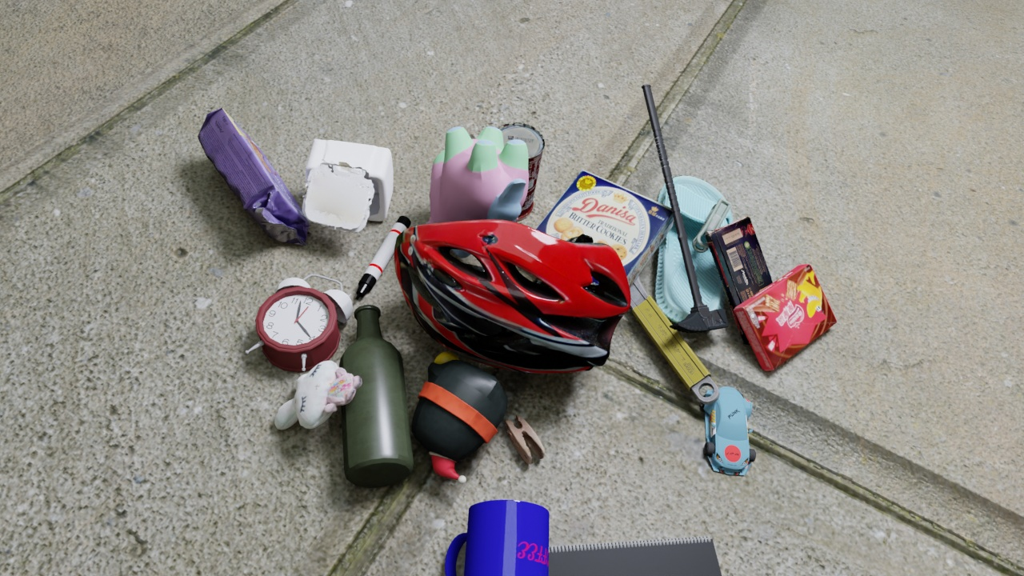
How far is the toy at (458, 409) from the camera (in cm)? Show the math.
Edge pixels: (490, 374), (436, 473)
Real size ≈ 12.2 cm
Apparent size = √((490 - 436)² + (473 - 374)²) = 113 px
Focal length ≈ 730 px
Distance from the camera = focal length · real size / apparent size = 730 · 12.2 / 113 = 78.8 cm
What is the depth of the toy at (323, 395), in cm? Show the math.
Edge pixels: (276, 427), (347, 372)
Real size ≈ 9.7 cm
Apparent size = √((347 - 276)² + (427 - 372)²) = 90 px
Distance from the camera = focal length · real size / apparent size = 730 · 9.7 / 90 = 78.7 cm
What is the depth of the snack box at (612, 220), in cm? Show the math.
Edge pixels: (562, 194), (656, 249)
Real size ≈ 14.2 cm
Apparent size = √((656 - 562)² + (249 - 194)²) = 109 px
Distance from the camera = focal length · real size / apparent size = 730 · 14.2 / 109 = 95.1 cm
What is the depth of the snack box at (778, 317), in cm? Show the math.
Edge pixels: (748, 342), (823, 293)
Real size ≈ 11.5 cm
Apparent size = √((823 - 748)² + (342 - 293)²) = 90 px
Distance from the camera = focal length · real size / apparent size = 730 · 11.5 / 90 = 93.3 cm
